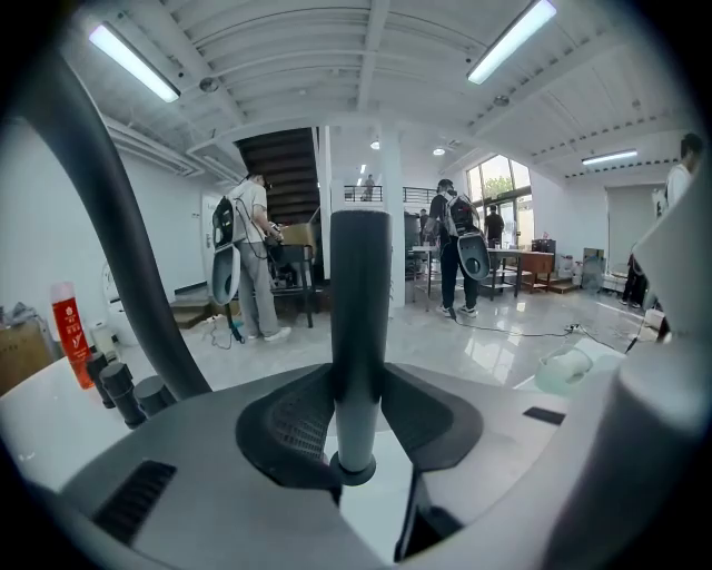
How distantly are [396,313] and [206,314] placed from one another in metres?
3.90

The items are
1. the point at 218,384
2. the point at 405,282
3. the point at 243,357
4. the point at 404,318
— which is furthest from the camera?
the point at 405,282

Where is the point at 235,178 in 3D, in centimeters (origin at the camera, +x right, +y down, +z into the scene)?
(-399.2, -323.0, 418.5)

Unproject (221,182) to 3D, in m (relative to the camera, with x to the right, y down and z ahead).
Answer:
(-4.689, -3.313, 4.288)

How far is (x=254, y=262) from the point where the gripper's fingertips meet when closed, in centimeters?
230.2

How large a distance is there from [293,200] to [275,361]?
15.901 ft

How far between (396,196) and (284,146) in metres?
3.13

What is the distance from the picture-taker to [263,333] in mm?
2107

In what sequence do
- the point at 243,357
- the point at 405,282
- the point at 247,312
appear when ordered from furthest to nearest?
the point at 405,282 → the point at 247,312 → the point at 243,357

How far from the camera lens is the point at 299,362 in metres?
1.66

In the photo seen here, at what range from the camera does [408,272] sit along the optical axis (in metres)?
3.66

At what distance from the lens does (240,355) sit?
5.683ft

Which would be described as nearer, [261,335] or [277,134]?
[261,335]

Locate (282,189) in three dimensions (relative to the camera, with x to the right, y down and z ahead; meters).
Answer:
(-2.336, -2.691, 4.444)

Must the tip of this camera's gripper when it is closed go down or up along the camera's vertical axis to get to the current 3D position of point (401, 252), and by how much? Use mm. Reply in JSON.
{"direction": "up", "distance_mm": 576}

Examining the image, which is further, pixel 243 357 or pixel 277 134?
pixel 277 134

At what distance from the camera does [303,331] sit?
2382 millimetres

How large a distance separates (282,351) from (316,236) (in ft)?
7.58

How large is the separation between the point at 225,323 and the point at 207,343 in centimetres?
77.2

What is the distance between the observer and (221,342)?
6.570 ft

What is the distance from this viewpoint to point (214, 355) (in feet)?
5.45

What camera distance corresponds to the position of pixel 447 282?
269.6 centimetres

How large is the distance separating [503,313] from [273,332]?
3869mm

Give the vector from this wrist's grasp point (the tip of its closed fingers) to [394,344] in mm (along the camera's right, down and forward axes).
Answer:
(418, 753, 1857)

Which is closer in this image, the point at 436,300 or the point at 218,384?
the point at 218,384

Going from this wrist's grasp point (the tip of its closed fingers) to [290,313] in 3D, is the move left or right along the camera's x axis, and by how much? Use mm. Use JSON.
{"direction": "left", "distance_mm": 1336}

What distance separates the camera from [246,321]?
7.090ft
